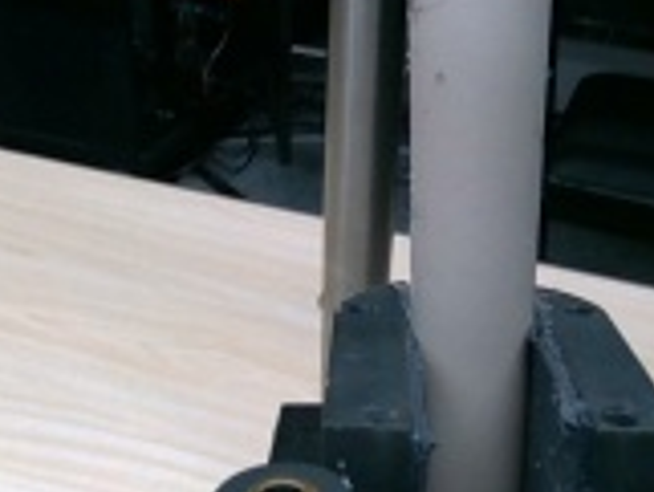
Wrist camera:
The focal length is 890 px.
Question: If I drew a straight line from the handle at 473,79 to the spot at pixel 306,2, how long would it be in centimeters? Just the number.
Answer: 238.0

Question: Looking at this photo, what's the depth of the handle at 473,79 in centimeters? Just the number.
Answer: 8.0

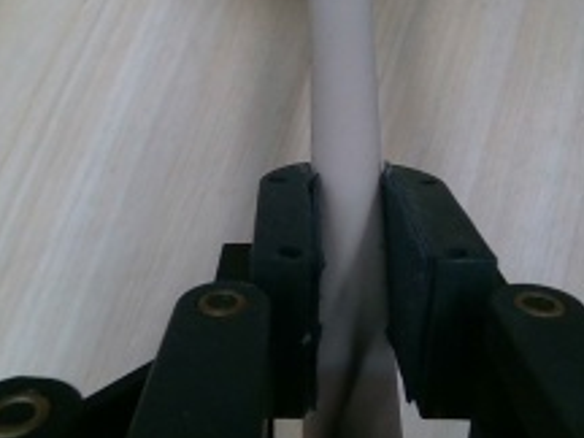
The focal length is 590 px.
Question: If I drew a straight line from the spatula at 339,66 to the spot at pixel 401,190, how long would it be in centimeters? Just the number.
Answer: 3.3

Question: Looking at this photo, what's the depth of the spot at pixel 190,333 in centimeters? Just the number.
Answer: 6.8

